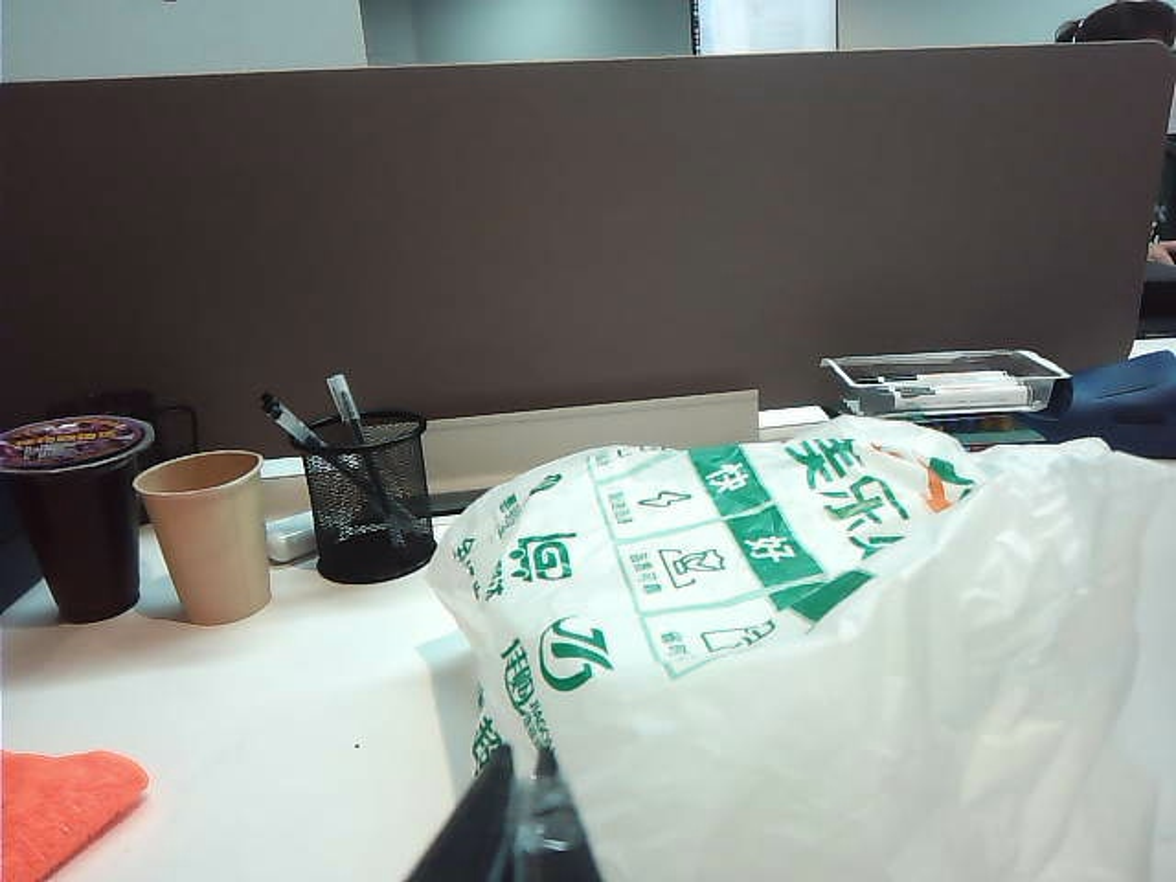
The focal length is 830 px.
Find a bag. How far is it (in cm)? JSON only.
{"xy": [835, 653], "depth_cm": 21.5}
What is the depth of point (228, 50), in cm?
200.3
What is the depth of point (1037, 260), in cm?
82.1
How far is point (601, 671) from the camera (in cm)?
23.8
